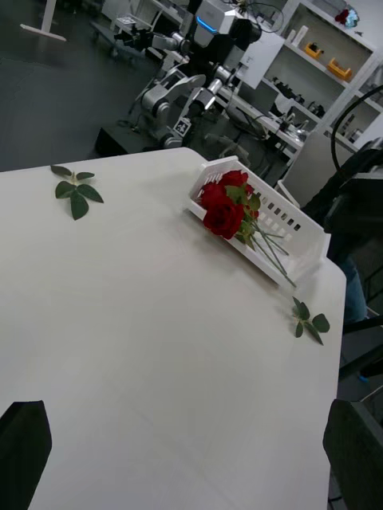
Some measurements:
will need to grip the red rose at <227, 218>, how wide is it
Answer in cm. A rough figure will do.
roughly 8 centimeters
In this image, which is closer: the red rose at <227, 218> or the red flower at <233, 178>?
the red rose
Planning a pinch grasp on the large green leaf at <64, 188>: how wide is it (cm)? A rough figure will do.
roughly 3 centimeters
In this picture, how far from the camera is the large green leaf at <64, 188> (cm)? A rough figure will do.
roughly 60 centimeters
